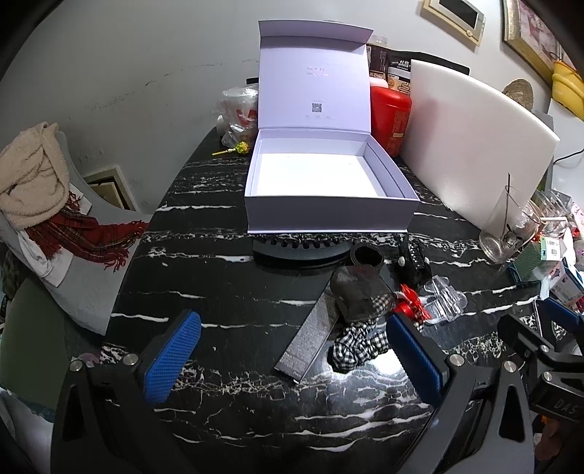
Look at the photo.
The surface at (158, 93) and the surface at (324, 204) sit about 64.2 centimeters from each other.
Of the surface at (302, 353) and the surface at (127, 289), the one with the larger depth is the surface at (127, 289).
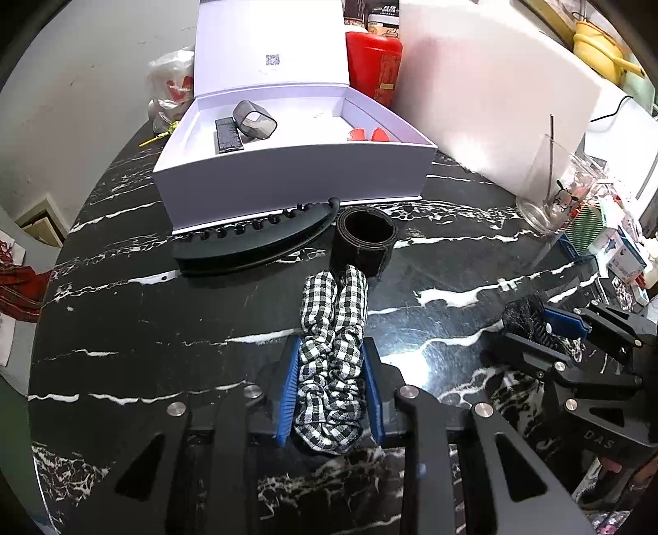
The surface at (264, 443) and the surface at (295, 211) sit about 14.6 centimeters from each other.
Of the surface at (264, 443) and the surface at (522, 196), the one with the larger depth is the surface at (522, 196).
